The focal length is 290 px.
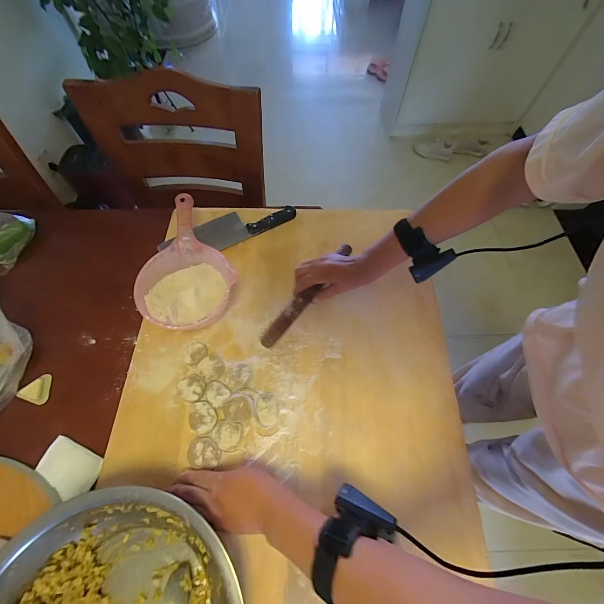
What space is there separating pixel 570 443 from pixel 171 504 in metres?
0.50

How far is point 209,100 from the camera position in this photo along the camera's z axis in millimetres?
633

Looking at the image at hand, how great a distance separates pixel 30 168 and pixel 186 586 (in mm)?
855

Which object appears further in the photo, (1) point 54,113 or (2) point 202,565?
(1) point 54,113

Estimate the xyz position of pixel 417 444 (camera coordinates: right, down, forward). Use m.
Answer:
(0.177, 0.218, 0.438)

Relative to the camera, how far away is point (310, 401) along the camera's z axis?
0.47m

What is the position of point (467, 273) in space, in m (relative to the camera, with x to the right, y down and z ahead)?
(0.789, -0.135, 1.365)

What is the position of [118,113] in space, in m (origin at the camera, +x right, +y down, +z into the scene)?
(-0.435, -0.447, 0.680)

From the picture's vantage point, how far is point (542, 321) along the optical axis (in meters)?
0.42

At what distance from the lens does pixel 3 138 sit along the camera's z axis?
1.911 ft

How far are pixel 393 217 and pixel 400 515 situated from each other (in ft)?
1.76

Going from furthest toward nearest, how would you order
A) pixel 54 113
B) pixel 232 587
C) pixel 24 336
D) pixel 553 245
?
pixel 54 113
pixel 553 245
pixel 24 336
pixel 232 587

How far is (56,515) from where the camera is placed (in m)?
0.33

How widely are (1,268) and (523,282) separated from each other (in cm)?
181.1

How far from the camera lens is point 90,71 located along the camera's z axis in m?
1.41

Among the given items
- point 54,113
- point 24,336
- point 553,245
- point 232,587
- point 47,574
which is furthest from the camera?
point 54,113

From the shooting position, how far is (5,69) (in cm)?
127.9

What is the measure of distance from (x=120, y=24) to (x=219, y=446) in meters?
1.95

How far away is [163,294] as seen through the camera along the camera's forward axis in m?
0.50

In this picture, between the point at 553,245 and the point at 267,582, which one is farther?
the point at 553,245

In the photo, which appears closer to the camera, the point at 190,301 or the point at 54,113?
the point at 190,301

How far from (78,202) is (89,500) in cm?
162.4

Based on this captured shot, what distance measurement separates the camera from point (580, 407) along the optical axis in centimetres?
35.3
